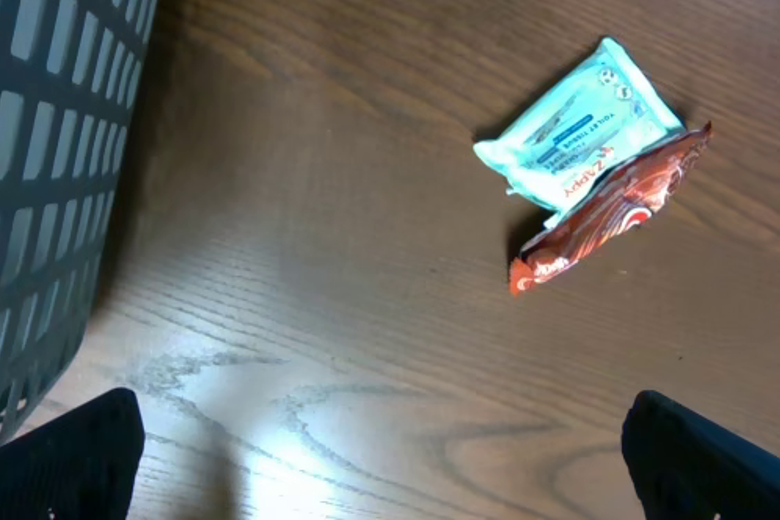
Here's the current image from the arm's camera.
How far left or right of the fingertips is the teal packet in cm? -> Right by 14.8 cm.
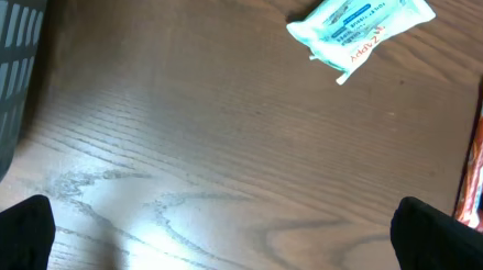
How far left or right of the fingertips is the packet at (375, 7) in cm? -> Right by 14.8 cm.
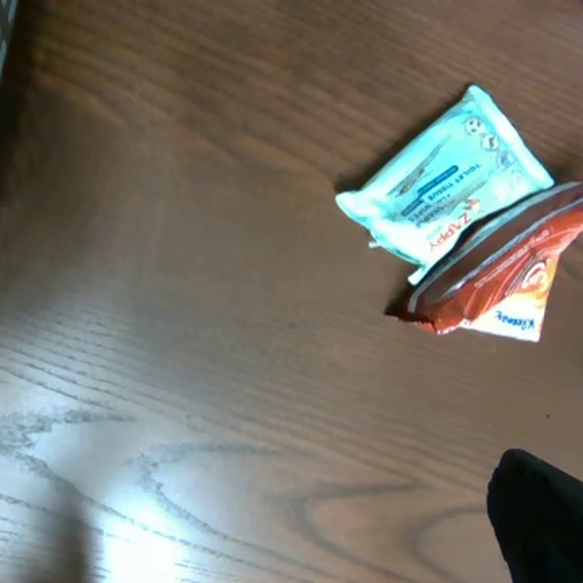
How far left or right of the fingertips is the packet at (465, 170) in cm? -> Right by 14.8 cm.
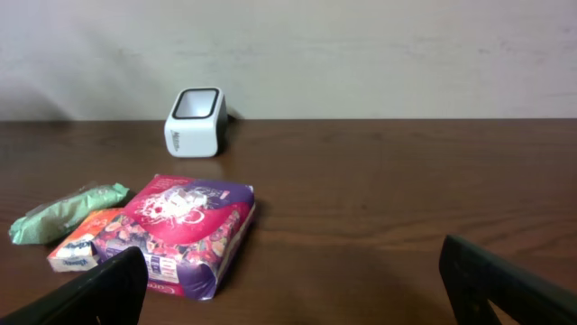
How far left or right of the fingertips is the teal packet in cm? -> Left by 26.1 cm.
